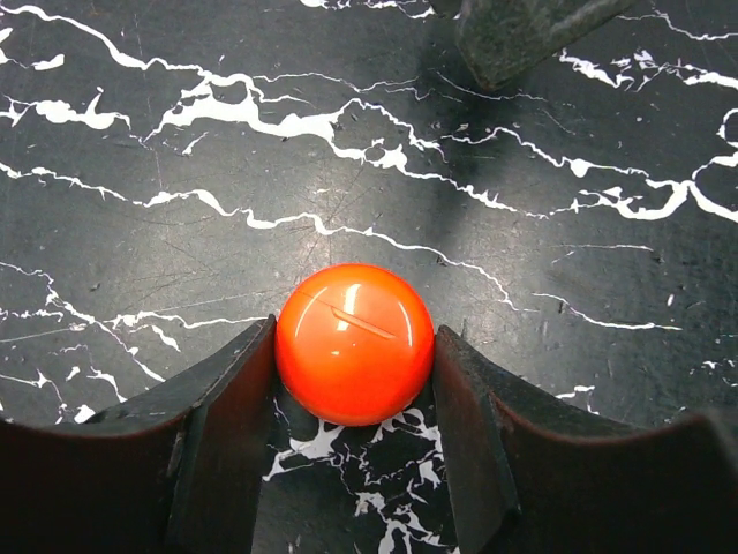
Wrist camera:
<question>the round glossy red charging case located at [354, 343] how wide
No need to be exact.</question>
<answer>0.05 meters.</answer>
